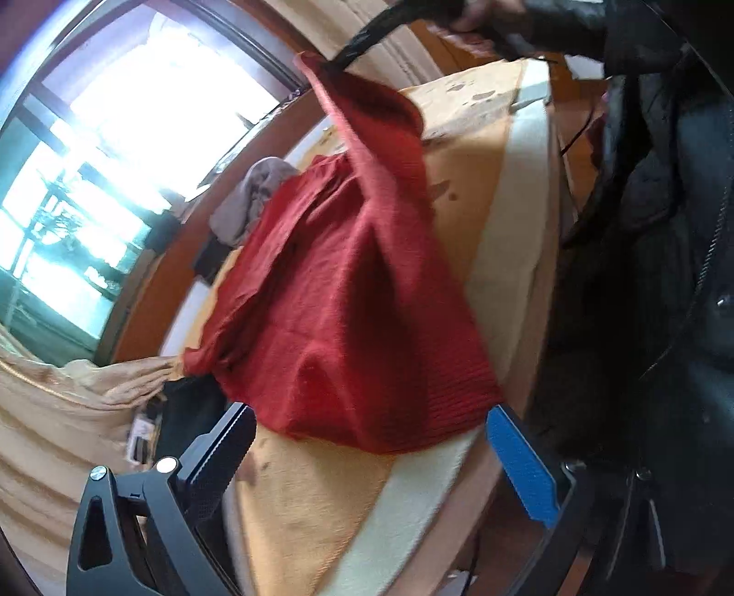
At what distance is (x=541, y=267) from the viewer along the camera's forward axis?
16.5 centimetres

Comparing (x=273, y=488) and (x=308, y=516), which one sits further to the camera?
(x=273, y=488)

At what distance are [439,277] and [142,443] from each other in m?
0.740

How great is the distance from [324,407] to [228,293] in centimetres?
37.4

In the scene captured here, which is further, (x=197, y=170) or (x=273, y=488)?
(x=197, y=170)

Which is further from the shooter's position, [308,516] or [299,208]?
[299,208]

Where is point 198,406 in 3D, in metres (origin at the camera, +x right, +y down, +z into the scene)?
(-0.207, 0.103, 0.287)

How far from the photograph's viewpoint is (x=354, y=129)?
196 millimetres

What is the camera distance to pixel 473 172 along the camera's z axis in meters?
0.247

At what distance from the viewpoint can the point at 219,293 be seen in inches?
19.95

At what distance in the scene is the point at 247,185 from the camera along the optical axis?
1.827ft

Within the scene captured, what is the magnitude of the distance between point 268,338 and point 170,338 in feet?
1.580

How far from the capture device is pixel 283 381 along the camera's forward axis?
10.08 inches

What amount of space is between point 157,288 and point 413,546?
2.347ft

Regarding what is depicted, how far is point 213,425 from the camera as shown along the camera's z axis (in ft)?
0.875

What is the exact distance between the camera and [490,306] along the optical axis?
0.574 feet

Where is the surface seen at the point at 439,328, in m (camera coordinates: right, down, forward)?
(0.041, 0.004, 0.162)
